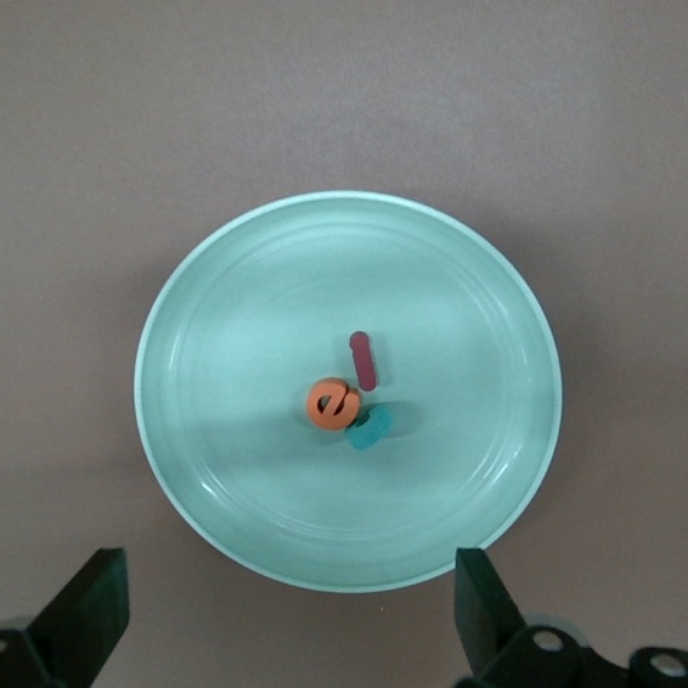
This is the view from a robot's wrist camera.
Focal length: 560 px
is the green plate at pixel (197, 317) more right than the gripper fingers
no

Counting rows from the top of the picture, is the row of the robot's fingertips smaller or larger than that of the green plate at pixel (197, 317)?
larger

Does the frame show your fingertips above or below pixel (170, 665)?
above

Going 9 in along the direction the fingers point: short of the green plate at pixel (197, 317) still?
no

